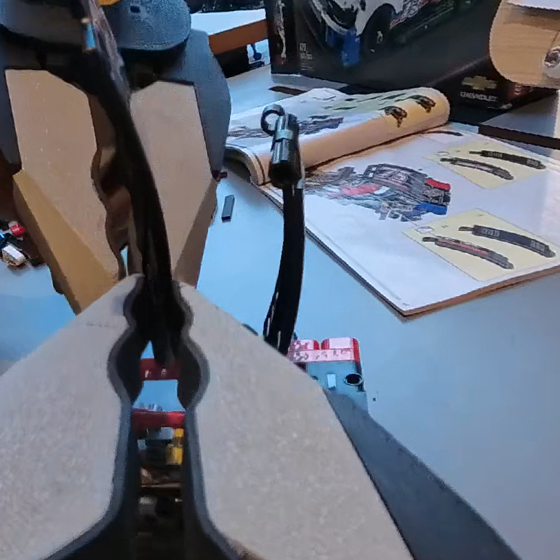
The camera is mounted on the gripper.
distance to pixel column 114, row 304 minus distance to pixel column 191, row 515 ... 4.3 cm.
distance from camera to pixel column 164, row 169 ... 17.4 cm.
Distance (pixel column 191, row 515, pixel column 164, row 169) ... 12.3 cm.
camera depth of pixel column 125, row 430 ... 8.2 cm.
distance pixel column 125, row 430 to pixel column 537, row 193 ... 41.7 cm.
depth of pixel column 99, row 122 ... 18.2 cm.
